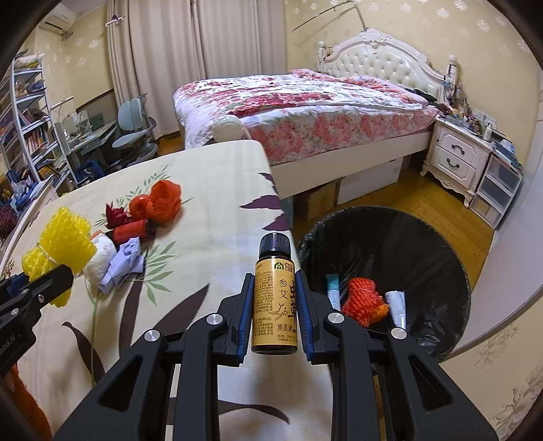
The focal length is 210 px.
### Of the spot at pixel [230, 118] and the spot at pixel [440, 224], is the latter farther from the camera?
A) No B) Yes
B

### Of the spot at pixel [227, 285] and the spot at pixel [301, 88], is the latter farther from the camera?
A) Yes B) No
A

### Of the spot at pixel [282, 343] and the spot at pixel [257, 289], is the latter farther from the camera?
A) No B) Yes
B

